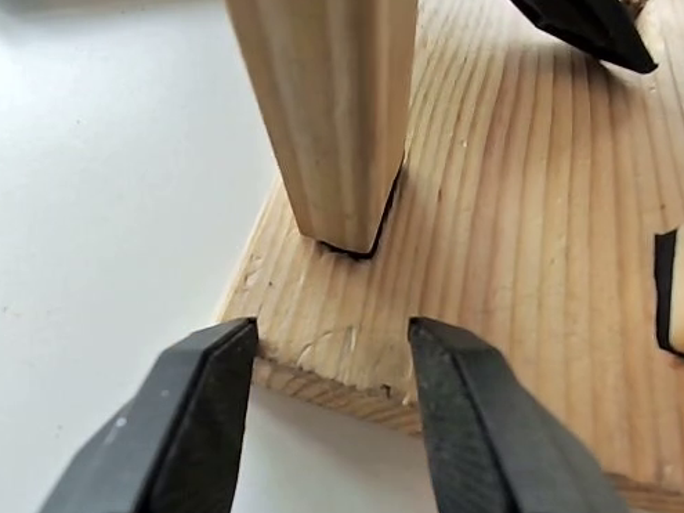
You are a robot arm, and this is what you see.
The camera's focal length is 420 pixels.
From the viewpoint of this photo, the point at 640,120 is 16 cm away.
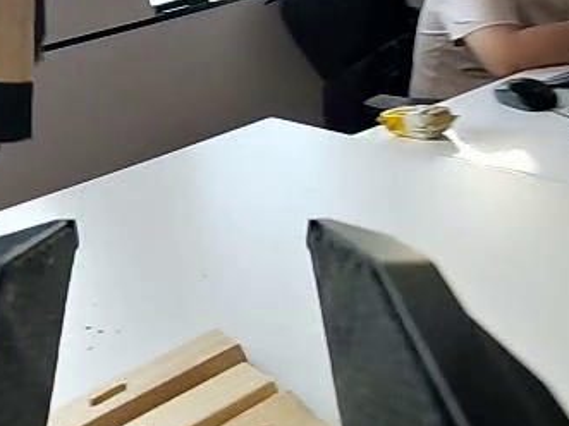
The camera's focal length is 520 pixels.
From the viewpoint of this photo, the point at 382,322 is 7 cm away.
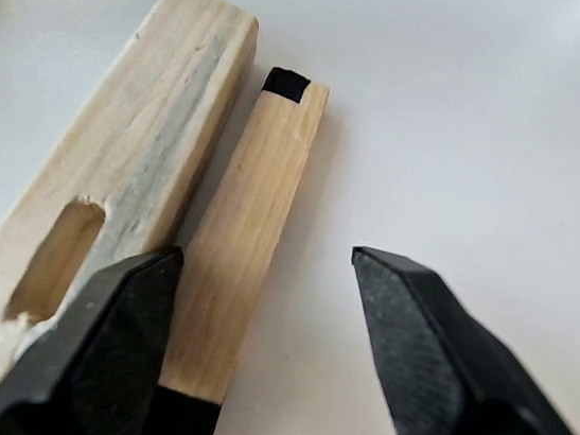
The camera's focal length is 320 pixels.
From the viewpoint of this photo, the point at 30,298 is 8 cm away.
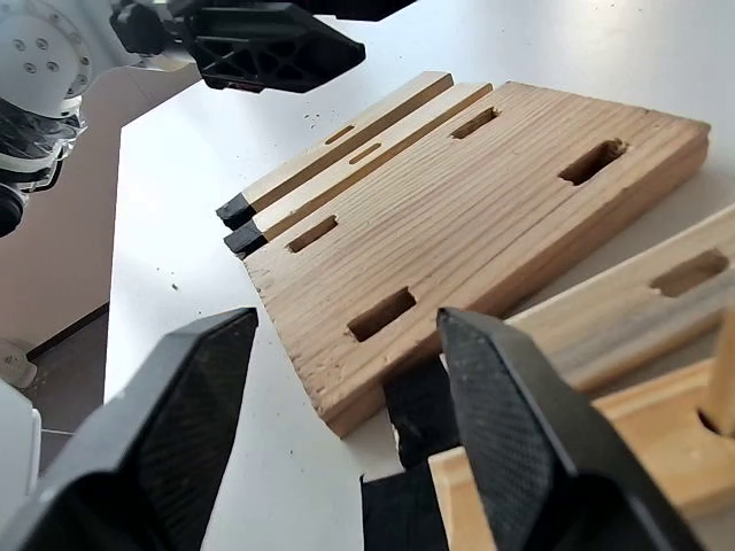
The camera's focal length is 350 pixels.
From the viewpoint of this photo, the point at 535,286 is 17 cm away.
